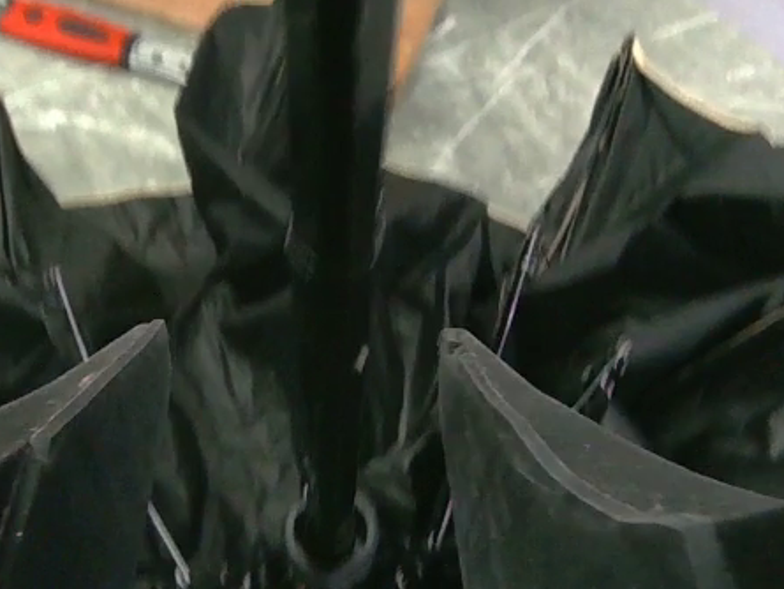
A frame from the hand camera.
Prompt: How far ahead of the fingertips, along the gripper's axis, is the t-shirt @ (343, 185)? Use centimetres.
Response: I can't tell, because I don't see any t-shirt.

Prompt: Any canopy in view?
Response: Yes

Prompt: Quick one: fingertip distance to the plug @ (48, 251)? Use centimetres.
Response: I don't see a plug.

